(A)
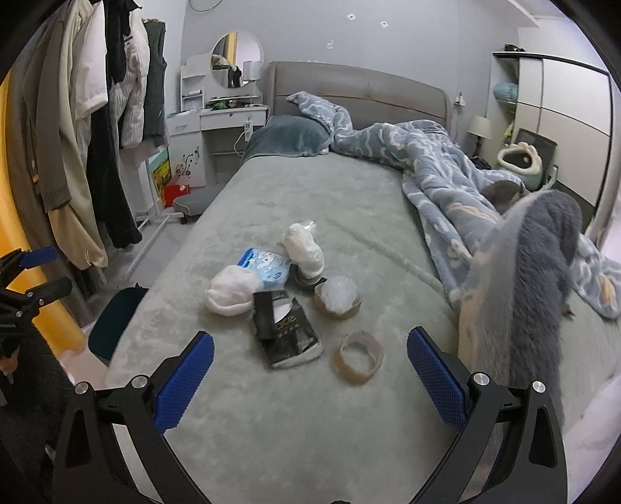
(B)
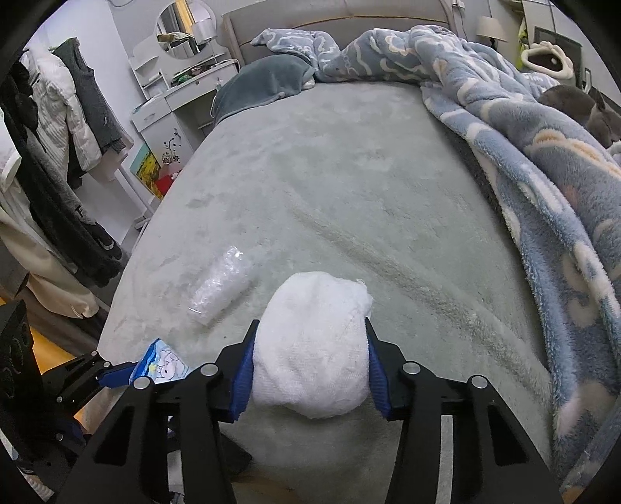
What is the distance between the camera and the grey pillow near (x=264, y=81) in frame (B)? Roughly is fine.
approximately 67 centimetres
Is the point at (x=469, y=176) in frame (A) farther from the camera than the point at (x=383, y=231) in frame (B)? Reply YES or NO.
YES
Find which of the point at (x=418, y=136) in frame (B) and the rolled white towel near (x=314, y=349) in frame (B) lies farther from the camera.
the point at (x=418, y=136) in frame (B)
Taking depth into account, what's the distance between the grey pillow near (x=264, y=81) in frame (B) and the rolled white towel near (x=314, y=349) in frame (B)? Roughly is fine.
approximately 91 centimetres
